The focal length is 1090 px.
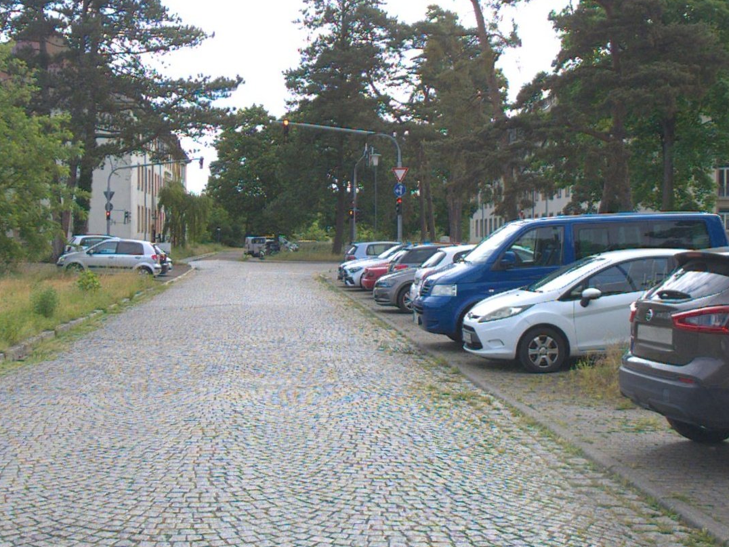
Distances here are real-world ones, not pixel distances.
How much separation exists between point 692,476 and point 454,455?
1.65 metres

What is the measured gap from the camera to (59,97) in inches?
2388

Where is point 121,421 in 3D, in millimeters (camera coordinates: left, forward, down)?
(2064, 9193, 1204)

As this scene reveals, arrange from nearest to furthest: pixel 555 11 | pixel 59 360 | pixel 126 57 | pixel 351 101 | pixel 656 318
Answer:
pixel 656 318
pixel 59 360
pixel 555 11
pixel 126 57
pixel 351 101

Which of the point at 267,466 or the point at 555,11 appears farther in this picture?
the point at 555,11

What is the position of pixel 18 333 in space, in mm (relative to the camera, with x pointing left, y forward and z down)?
(5105, 15815, 857)

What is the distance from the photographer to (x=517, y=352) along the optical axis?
46.4ft

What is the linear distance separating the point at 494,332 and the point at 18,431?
7.02 meters

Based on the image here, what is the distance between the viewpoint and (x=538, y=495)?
278 inches

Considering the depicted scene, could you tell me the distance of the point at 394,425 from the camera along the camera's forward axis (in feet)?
31.0

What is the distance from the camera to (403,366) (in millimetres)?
14637

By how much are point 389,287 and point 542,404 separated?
45.4ft

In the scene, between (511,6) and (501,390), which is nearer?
(501,390)

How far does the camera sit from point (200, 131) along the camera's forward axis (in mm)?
55878

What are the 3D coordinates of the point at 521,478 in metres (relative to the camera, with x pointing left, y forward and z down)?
(-1.06, 7.59, 1.32)

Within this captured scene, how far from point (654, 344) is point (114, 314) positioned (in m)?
17.0

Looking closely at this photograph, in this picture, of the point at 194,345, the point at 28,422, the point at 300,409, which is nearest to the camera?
the point at 28,422

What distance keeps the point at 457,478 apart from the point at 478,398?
4.60 meters

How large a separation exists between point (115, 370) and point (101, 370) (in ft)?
0.66

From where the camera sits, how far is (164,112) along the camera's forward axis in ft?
195

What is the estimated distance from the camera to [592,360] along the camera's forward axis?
12.9m

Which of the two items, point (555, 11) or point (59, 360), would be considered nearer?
point (59, 360)

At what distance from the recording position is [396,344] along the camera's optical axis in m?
17.8
